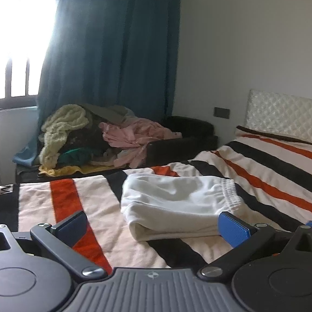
From the camera's viewpoint, the farther of the teal curtain @ <111, 43> and the quilted cream headboard @ <309, 118> is the teal curtain.
Along the camera's viewing axis, the spot at <212, 49> is 174.2 cm out.
Along the optical axis, the spot at <261, 160> lies beyond the spot at <292, 196> by 29.1 cm.
Looking at the spot at <33, 33> and the spot at <305, 103>, the one further back is the spot at <33, 33>.
The spot at <305, 295> appears at a camera distance of 3.9 cm.
The spot at <154, 91> is at a depth of 215.4 cm.
